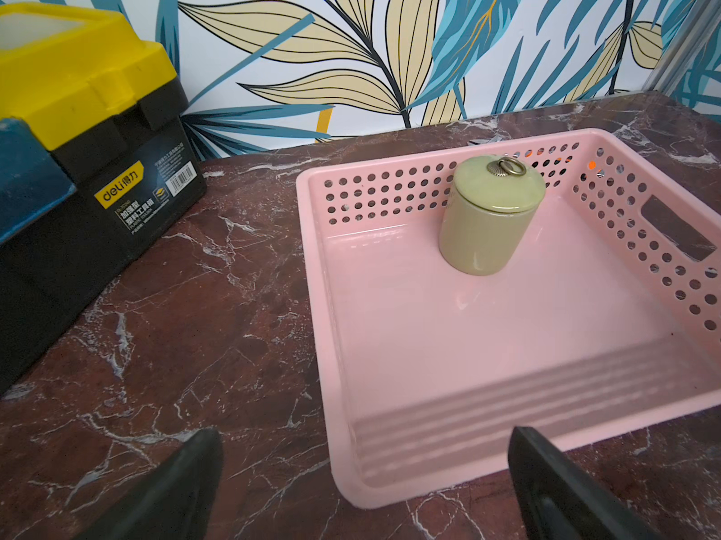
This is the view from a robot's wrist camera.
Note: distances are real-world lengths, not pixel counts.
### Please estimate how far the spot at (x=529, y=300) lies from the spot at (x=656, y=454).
Roughly 14 cm.

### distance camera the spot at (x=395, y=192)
Roughly 33 cm.

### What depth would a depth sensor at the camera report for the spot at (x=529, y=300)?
Roughly 30 cm.

